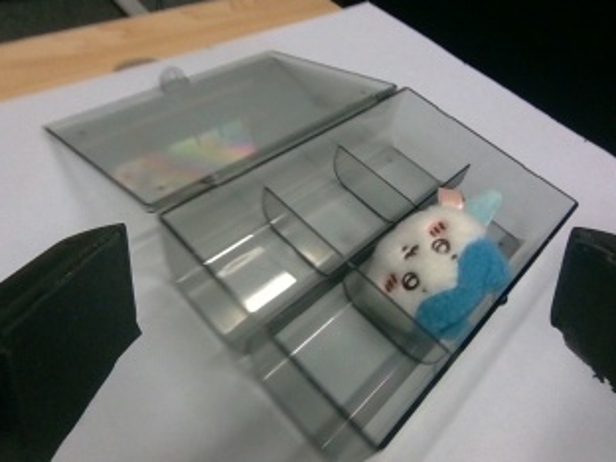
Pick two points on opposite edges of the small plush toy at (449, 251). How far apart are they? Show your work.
Actual span ≈ 4.9 cm
Edges: (413, 216), (491, 291)
Apparent span = √((491 − 413)² + (291 − 216)²) = 108 px
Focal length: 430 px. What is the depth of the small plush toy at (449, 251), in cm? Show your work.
Depth = focal length × actual span ÷ apparent span = 430 × 4.9 ÷ 108 = 19.5 cm
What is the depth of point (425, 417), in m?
0.19
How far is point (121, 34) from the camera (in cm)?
37.2
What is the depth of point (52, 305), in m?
0.06
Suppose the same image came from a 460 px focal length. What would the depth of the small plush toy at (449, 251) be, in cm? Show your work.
Depth = focal length × actual span ÷ apparent span = 460 × 4.9 ÷ 108 = 20.9 cm
